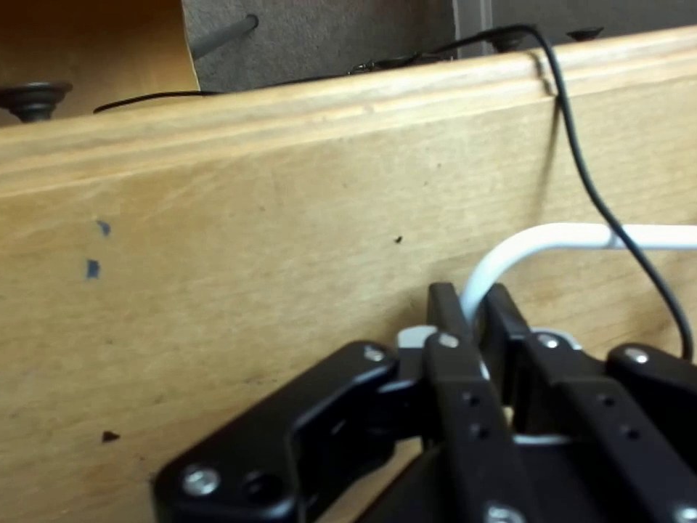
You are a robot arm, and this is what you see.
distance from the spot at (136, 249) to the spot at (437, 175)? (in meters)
0.089 meters

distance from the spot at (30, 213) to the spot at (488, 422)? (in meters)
0.118 meters

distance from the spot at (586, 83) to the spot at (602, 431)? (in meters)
0.128 meters

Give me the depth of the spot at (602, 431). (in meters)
0.087 meters

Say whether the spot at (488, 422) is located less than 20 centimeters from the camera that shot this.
yes

